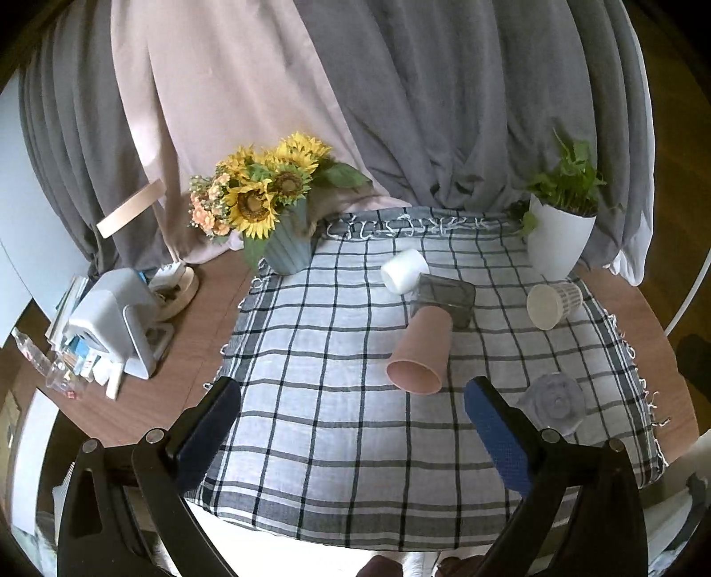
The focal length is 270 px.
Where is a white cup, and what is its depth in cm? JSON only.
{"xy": [401, 273], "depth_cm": 44.1}
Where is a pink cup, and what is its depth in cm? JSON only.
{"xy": [411, 371], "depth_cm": 34.7}
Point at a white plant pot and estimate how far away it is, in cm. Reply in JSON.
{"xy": [556, 243], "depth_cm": 38.4}
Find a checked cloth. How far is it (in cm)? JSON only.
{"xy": [329, 455], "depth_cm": 29.8}
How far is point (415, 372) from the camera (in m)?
0.35
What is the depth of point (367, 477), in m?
0.27
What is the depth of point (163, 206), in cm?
58.3
